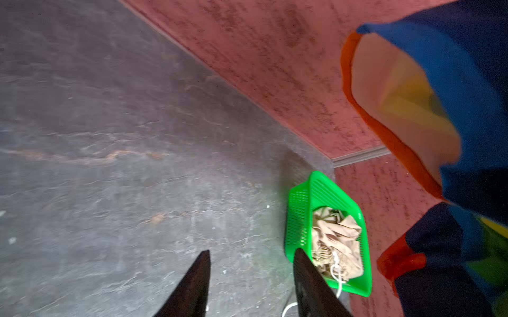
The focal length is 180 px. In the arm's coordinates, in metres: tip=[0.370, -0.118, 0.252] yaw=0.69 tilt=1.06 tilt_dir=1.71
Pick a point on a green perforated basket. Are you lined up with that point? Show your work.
Green perforated basket: pixel (299, 209)
Spot straight below the gripper: (135, 242)
Gap right in the picture ≈ 0.355 m
Gap up in the picture ≈ 0.065 m
Picture right, in the arm's axes = (cos(yaw), sin(yaw)) = (cos(0.69), sin(0.69)) = (0.771, 0.637)
Picture up, in the arm's axes = (-sin(yaw), cos(yaw)) = (-0.637, 0.771)
Move = gap right × picture right + gap up × picture up = 0.355 × (0.771, 0.637) + 0.065 × (-0.637, 0.771) = (0.232, 0.276) m
Goal = tip + move = (0.370, -0.118) + (0.232, 0.276) = (0.602, 0.158) m
Distance to move = √(0.232² + 0.276²) = 0.361 m
Lined up (within 0.02 m)? 0.361 ≥ 0.02, so no
